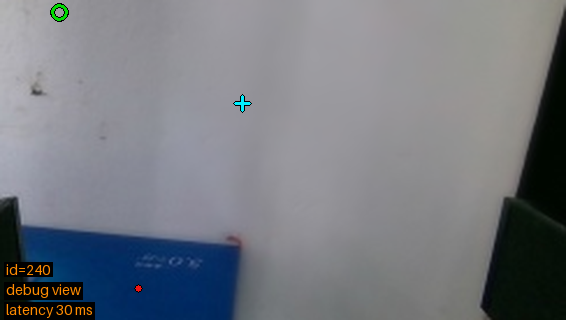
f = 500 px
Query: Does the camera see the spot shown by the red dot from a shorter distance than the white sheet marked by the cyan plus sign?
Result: yes
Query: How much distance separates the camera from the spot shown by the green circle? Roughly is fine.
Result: 24 cm
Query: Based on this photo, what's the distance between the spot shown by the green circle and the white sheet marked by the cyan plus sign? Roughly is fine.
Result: 10 cm
